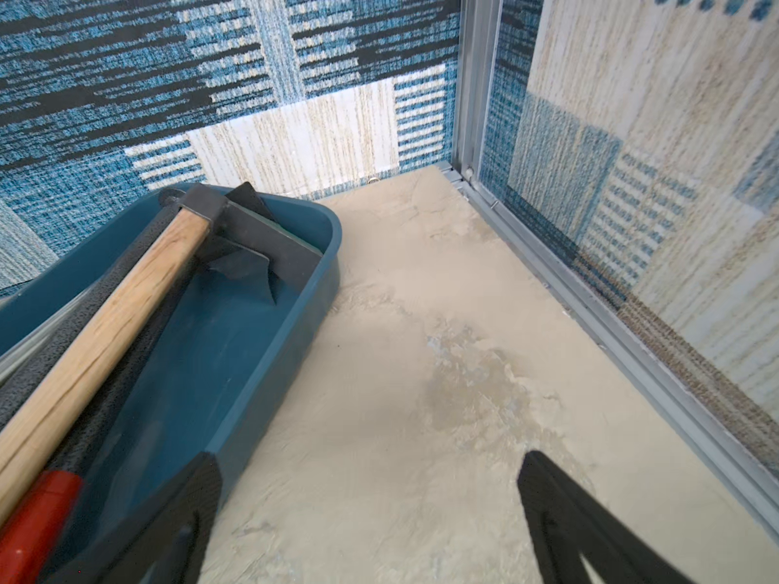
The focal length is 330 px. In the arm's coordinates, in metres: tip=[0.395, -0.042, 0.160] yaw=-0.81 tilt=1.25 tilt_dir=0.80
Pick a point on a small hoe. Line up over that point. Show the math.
Small hoe: at (83, 353)
Where the gripper would land: (397, 561)
Error right in the picture ≈ -0.168 m
Error up in the picture ≈ 0.074 m
Picture right, in the arm's axes = (cos(yaw), sin(yaw)) = (cos(-0.81), sin(-0.81)) = (0.689, -0.724)
Picture up, in the arm's axes = (-sin(yaw), cos(yaw)) = (0.724, 0.689)
Move = error right × picture right + error up × picture up = -0.168 × (0.689, -0.724) + 0.074 × (0.724, 0.689) = (-0.062, 0.173) m
Goal = tip + move = (0.395, -0.042) + (-0.062, 0.173) = (0.333, 0.131) m
Distance to move = √((-0.062)² + 0.173²) = 0.184 m
Lined up already (within 0.02 m)? 0.184 ≥ 0.02, so no
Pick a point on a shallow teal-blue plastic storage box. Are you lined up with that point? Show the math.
Shallow teal-blue plastic storage box: at (260, 385)
Where the gripper would land: (397, 561)
Error right in the picture ≈ -0.077 m
Error up in the picture ≈ 0.072 m
Picture right, in the arm's axes = (cos(yaw), sin(yaw)) = (cos(-0.81), sin(-0.81)) = (0.689, -0.724)
Picture up, in the arm's axes = (-sin(yaw), cos(yaw)) = (0.724, 0.689)
Move = error right × picture right + error up × picture up = -0.077 × (0.689, -0.724) + 0.072 × (0.724, 0.689) = (-0.001, 0.105) m
Goal = tip + move = (0.395, -0.042) + (-0.001, 0.105) = (0.394, 0.063) m
Distance to move = √((-0.001)² + 0.105²) = 0.105 m
Lined up (within 0.02 m)? 0.105 ≥ 0.02, so no
